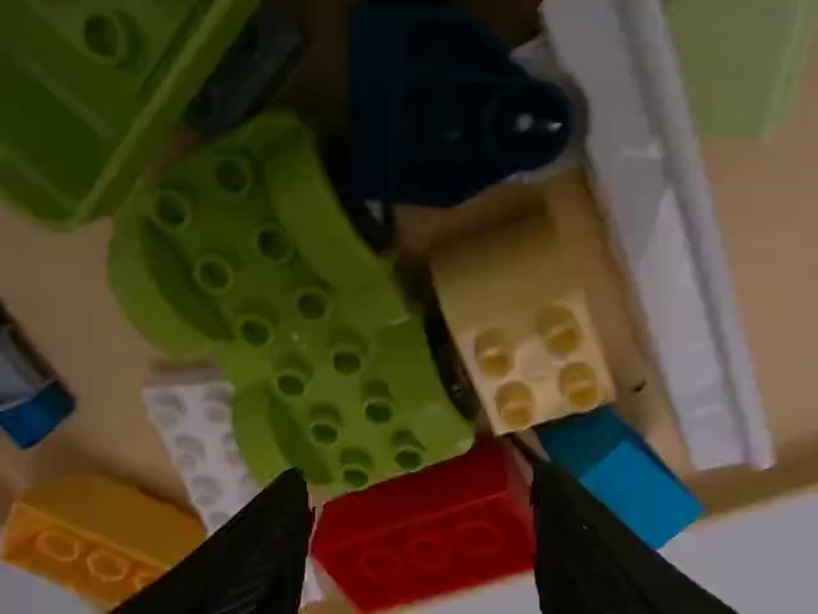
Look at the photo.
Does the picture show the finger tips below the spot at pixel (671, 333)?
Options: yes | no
yes
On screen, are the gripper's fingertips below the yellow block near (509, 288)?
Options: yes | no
yes
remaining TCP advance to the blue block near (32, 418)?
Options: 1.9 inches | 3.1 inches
1.9 inches
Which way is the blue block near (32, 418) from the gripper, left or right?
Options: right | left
left
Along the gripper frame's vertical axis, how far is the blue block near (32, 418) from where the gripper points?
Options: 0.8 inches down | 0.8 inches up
0.8 inches down
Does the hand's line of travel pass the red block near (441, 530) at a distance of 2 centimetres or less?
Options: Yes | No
No
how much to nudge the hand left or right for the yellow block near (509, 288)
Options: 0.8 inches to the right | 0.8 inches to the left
0.8 inches to the right
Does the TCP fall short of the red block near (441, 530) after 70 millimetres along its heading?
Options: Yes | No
No
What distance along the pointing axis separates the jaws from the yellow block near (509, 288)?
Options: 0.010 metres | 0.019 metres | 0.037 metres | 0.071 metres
0.037 metres
